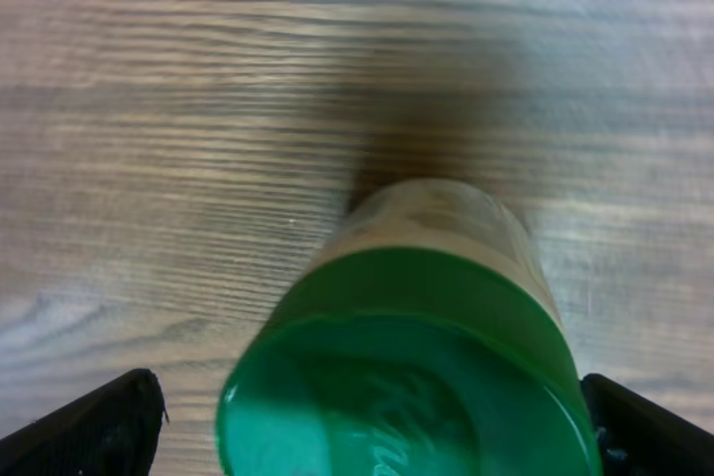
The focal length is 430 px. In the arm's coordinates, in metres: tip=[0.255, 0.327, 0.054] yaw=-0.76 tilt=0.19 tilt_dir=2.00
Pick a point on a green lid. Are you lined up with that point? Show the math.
Green lid: pixel (405, 376)
Going straight down, the gripper lands at: (402, 272)
Offset right in the image ≈ 0.010 m
Offset up in the image ≈ 0.023 m (measured in the arm's xy plane; from this camera angle, the point appears below the landing spot)
Image right, in the arm's axes = (cos(yaw), sin(yaw)) = (cos(-0.76), sin(-0.76)) = (0.725, -0.689)
Image up, in the arm's axes = (-sin(yaw), cos(yaw)) = (0.689, 0.725)
Move = offset right × image right + offset up × image up = 0.010 × (0.725, -0.689) + 0.023 × (0.689, 0.725) = (0.023, 0.010) m
Target = tip + move = (0.255, 0.327) + (0.023, 0.010) = (0.278, 0.337) m
Distance to move = √(0.023² + 0.010²) = 0.025 m
Lined up (within 0.02 m)? 0.025 ≥ 0.02, so no
